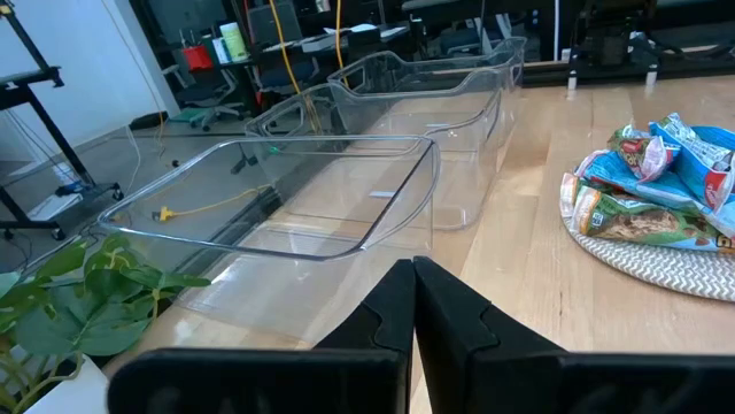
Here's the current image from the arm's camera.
**Question:** For pixel <587, 36> and pixel <136, 239>, whose distance to the camera is larger?
**Answer:** Pixel <587, 36>.

**Question:** Can you tell how much farther the camera is from pixel <149, 87> than from pixel <655, 41>?
**Answer:** 366 cm.

**Question:** depth from camera for pixel <575, 251>
**Answer:** 30 cm.

**Question:** If I'm looking through this camera, how far away is pixel <494, 347>?
**Answer:** 6 cm.

**Question:** Camera distance of pixel <391, 339>?
**Answer:** 6 cm.

**Question:** What distance is there between pixel <149, 87> and pixel <136, 239>?
**Answer:** 483 cm.

